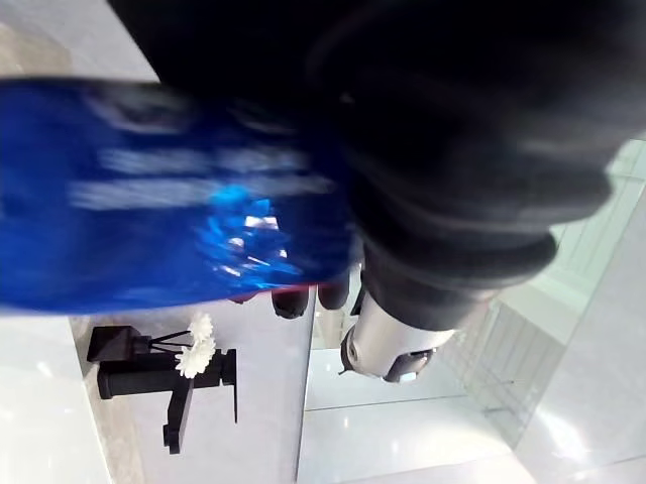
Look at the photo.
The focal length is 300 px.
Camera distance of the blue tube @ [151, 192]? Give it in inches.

The blue tube @ [151, 192] sits about 3.0 inches away.

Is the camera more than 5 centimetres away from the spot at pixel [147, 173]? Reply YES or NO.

YES.

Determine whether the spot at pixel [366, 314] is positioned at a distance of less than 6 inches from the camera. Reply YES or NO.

YES.

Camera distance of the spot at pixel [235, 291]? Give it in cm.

Estimated at 10.6 centimetres.

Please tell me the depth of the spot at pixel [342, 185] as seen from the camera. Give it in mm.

Around 86 millimetres.

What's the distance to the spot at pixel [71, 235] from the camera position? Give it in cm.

Around 6.5 centimetres.

